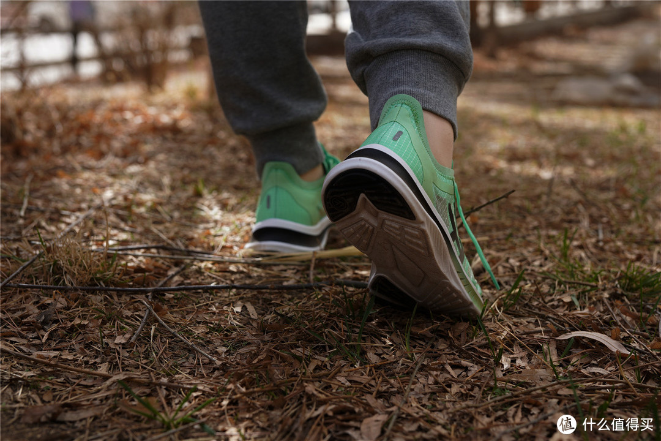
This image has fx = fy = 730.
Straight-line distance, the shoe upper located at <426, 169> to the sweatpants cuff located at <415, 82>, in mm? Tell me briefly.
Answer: 105 mm or so.
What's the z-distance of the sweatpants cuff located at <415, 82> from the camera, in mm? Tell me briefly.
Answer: Roughly 811 mm.
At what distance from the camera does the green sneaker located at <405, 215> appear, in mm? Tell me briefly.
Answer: Roughly 743 mm from the viewpoint.
